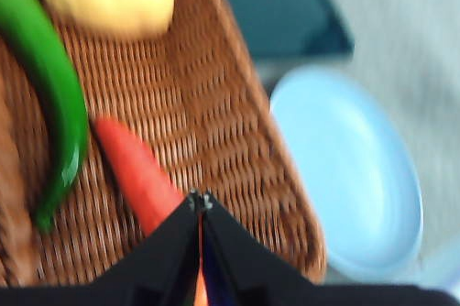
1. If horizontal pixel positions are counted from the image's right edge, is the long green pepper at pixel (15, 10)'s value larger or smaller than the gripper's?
larger
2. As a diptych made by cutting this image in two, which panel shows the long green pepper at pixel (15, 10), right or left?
left
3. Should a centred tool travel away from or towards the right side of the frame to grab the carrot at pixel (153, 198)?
away from
